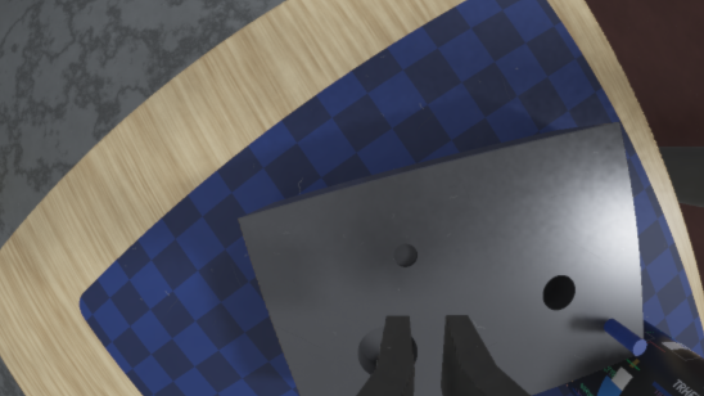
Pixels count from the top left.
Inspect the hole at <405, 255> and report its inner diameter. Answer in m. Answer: 0.01
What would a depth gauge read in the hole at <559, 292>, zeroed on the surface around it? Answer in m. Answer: 0.02
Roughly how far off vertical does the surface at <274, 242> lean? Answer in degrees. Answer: 90
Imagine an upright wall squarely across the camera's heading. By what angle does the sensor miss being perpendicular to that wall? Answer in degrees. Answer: 6
